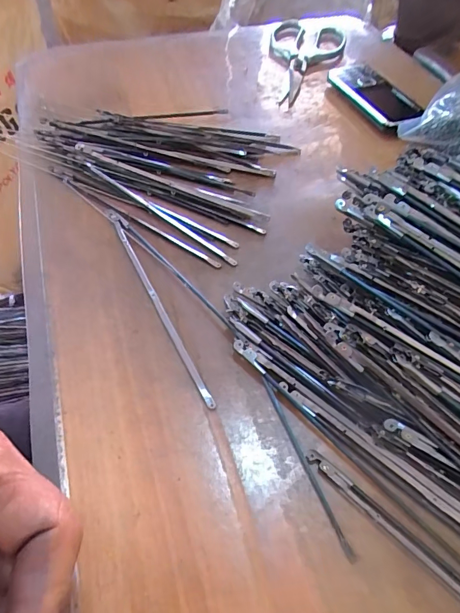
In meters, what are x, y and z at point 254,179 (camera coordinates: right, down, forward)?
(0.022, -0.116, 0.371)

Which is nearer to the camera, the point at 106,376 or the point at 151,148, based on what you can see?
the point at 106,376

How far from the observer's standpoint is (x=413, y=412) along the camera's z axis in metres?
0.215

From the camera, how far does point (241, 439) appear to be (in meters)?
0.232

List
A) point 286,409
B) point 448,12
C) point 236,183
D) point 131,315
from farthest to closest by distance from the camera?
point 448,12 → point 236,183 → point 131,315 → point 286,409

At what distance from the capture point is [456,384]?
0.213 metres

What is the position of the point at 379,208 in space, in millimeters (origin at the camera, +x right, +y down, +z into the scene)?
(91, -60, 247)

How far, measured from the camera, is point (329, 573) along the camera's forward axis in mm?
195

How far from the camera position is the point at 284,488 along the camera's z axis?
0.218 metres

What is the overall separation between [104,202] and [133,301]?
11.0 centimetres

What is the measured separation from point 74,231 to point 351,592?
300mm

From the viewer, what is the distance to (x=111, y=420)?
0.784 ft

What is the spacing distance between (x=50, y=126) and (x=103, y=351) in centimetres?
25.4

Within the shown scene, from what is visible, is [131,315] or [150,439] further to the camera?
[131,315]

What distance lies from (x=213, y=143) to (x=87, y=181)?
12.3cm

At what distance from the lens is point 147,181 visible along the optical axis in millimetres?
360

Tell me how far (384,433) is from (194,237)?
198 millimetres

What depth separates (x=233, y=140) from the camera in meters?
0.394

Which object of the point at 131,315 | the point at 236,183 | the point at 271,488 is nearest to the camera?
the point at 271,488

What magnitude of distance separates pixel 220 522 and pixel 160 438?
0.055m

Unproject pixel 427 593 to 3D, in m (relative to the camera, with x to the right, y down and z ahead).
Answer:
(0.093, 0.135, 0.190)

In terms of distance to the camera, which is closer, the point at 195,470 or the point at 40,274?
the point at 195,470

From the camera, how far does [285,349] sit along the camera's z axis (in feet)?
0.848
